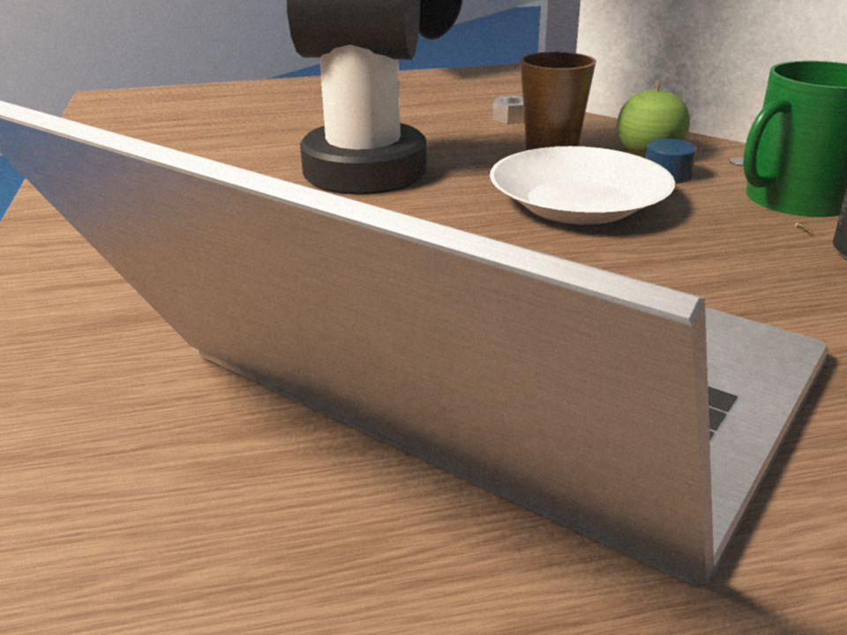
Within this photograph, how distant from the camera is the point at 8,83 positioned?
9.044 feet

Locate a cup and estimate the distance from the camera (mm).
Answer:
(555, 97), 756 mm

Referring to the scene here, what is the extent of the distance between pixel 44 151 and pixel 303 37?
388mm

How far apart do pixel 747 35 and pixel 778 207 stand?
0.215 metres

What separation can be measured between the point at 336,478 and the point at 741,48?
637mm

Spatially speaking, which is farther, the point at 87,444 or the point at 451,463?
the point at 87,444

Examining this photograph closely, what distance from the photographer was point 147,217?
1.081 feet

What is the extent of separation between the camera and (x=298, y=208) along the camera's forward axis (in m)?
0.243

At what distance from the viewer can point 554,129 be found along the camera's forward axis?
775 mm

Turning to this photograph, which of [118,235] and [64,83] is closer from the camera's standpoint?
[118,235]

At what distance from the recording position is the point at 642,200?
68.3 cm

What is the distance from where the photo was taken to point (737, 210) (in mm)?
687

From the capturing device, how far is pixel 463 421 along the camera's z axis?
0.329 m

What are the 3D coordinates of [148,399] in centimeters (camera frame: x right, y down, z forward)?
(-15.7, 4.7, 46.2)

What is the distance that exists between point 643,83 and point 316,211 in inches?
28.75

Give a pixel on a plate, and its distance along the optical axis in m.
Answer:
(581, 183), 0.734 m

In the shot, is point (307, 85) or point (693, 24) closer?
point (693, 24)

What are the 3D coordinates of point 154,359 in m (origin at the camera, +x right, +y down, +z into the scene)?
(-0.165, 0.026, 0.499)

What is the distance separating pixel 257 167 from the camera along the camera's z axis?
791 millimetres
